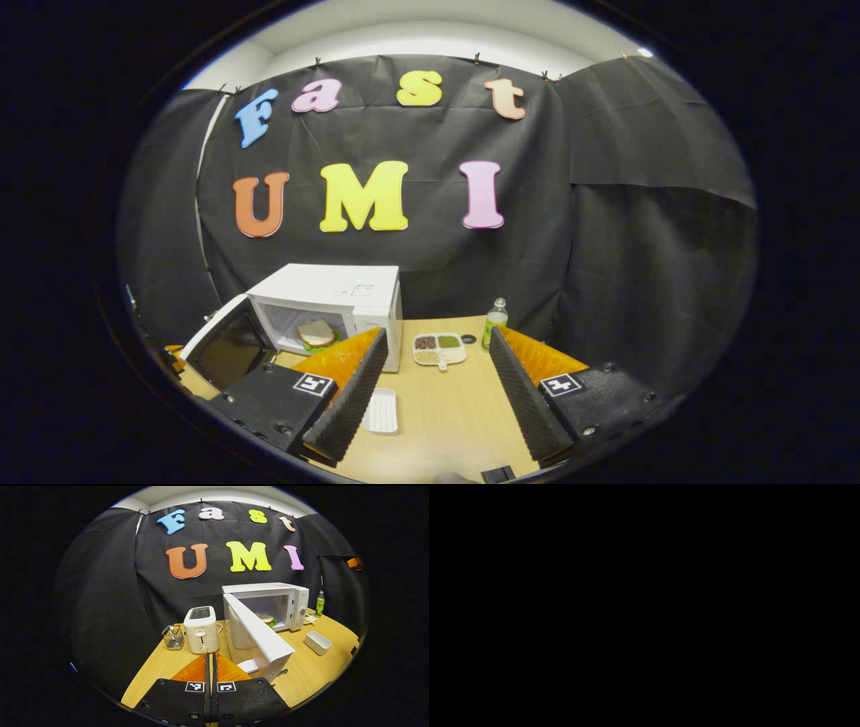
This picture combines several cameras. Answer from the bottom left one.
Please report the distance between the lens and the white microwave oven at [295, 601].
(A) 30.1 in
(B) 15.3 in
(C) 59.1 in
B
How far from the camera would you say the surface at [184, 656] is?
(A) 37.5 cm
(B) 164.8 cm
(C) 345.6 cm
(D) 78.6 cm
A
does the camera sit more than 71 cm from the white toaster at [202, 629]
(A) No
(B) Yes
A
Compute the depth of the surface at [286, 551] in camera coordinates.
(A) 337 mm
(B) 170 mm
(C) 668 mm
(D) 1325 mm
C
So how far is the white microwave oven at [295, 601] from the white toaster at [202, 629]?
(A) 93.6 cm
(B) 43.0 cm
B
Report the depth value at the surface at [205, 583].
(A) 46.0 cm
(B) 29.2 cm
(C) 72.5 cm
C
